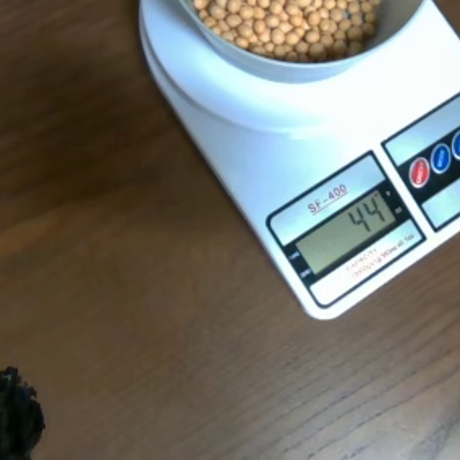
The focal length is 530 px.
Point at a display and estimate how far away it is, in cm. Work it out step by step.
Location: (357, 224)
Edges: (305, 257), (386, 204)
Apparent size = √((386 - 305)² + (257 - 204)²) = 97 px
Actual size ≈ 5.1 cm
Depth = focal length · actual size / apparent size = 530 · 5.1 / 97 = 27.9 cm
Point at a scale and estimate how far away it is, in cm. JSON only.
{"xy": [365, 159], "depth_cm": 27.3}
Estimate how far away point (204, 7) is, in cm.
24.6
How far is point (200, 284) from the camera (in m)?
0.276
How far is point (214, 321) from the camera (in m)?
0.274
